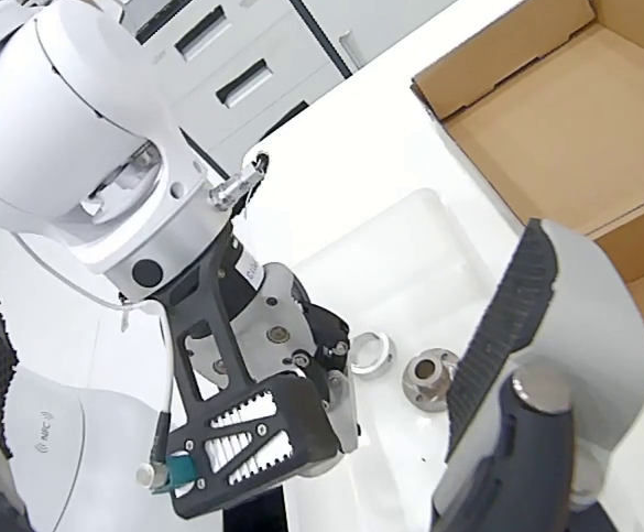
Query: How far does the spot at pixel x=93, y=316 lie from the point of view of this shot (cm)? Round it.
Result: 258 cm.
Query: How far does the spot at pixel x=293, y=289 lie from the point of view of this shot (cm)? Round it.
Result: 29 cm.
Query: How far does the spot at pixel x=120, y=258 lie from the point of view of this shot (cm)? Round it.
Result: 23 cm.
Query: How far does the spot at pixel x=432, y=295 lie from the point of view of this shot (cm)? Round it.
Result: 52 cm.
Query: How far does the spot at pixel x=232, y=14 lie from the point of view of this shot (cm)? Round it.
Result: 98 cm.
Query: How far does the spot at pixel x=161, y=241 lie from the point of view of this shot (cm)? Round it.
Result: 24 cm.
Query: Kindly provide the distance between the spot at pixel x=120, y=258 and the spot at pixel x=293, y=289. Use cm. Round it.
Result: 9 cm.
